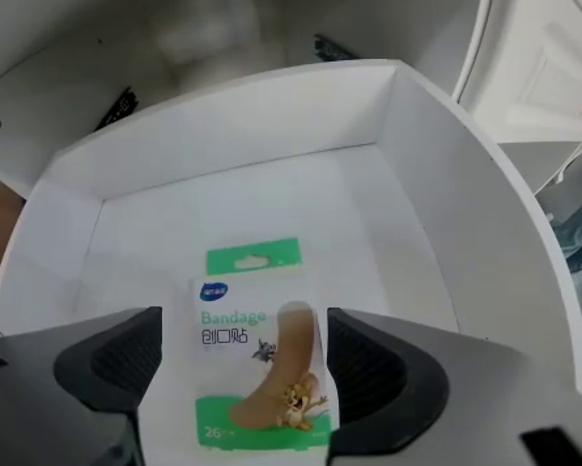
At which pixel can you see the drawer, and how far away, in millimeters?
(221, 138), 146 millimeters

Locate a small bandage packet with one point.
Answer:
(250, 364)

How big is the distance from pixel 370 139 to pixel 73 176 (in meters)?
0.305

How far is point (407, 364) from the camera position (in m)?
0.046

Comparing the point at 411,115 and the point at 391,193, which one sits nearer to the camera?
the point at 411,115

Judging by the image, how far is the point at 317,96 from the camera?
13.2 cm

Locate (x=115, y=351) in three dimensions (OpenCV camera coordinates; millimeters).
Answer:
(-52, 40, 43)

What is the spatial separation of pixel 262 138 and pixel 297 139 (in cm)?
3.1

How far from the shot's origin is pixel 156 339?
6.9 centimetres

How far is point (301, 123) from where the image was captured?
151mm

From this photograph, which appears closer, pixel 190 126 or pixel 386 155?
pixel 190 126

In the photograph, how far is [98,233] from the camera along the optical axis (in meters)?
0.152

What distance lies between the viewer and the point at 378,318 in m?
0.075

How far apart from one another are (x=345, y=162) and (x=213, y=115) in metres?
0.119

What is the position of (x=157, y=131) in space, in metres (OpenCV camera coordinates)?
(-0.105, -0.082, 0.123)

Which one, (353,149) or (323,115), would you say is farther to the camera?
(353,149)

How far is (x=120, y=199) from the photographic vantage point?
0.168 m

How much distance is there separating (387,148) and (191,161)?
0.580ft

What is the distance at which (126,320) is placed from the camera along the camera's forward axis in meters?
0.057
